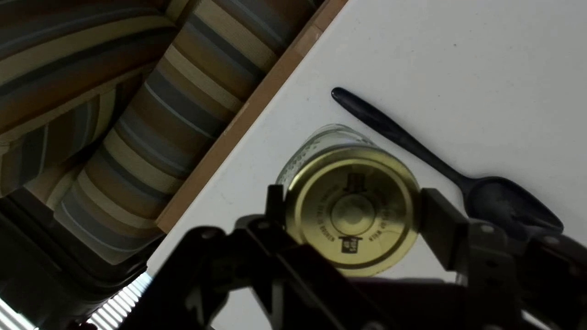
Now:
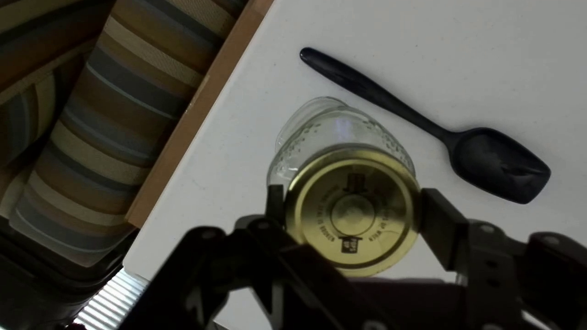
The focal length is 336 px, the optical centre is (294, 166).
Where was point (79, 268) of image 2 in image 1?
[104, 266]
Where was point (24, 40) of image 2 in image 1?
[98, 58]
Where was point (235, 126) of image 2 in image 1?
[266, 150]
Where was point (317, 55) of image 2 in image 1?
[347, 95]
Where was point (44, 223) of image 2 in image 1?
[84, 218]
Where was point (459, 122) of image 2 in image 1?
[474, 169]
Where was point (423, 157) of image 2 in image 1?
hidden
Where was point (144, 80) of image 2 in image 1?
[191, 101]
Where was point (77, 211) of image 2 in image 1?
[114, 210]
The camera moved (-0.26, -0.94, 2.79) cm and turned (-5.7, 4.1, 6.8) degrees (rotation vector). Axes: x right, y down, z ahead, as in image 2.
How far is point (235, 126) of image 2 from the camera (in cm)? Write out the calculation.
Match in image 1: (266, 150)
Lens distortion: small
With the camera's turn undone = (266, 150) rotated by (5.7, -4.1, -6.8) degrees = (238, 121)
Disparity in y = 121 - 126 = -5 px, too small to triangulate
Depth by eye: about 32.8 cm
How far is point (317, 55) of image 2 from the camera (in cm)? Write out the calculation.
Match in image 1: (347, 95)
Lens distortion: small
With the camera's turn undone = (347, 95) rotated by (5.7, -4.1, -6.8) degrees = (313, 55)
Disparity in x = 313 - 317 = -4 px, too small to triangulate
Depth by eye: about 30.1 cm
